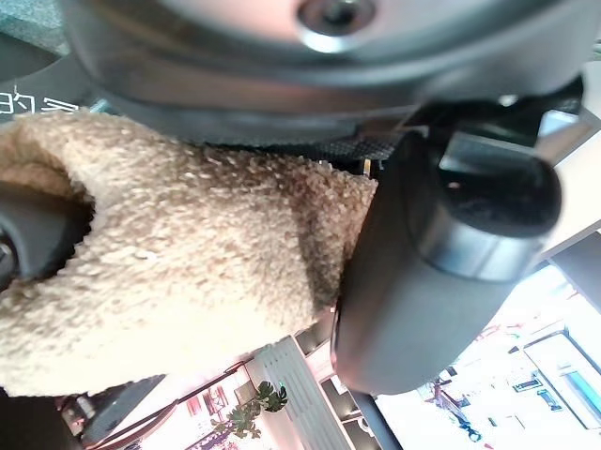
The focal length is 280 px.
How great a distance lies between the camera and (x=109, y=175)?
7.0cm

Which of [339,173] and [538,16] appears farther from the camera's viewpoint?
[339,173]

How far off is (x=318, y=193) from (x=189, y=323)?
0.048 meters

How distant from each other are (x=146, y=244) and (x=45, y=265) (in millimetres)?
24

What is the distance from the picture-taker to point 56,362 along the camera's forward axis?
6.6 cm

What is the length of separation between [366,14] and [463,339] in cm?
6.3

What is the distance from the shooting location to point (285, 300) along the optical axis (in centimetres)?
7.9

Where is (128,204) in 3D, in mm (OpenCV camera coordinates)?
(-45, -8, 68)

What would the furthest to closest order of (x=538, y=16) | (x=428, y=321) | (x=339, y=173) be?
(x=339, y=173)
(x=428, y=321)
(x=538, y=16)

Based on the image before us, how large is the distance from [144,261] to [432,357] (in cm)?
7.2

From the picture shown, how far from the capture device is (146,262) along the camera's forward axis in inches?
2.63

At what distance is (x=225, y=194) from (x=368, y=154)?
0.124 ft

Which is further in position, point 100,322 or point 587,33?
point 100,322

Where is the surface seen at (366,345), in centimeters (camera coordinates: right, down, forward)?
(1.3, 2.8, 7.2)

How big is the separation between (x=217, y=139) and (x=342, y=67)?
0.110ft

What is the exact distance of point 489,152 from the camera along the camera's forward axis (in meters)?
0.050

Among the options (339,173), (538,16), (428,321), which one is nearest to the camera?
(538,16)

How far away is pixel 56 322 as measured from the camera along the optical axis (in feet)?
0.208

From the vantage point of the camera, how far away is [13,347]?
0.062 metres

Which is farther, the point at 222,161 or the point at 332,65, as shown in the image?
the point at 222,161

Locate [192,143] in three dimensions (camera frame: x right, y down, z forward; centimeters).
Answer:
(-3.1, -2.3, 7.2)

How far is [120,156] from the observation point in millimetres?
70

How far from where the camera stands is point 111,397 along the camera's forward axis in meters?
0.105
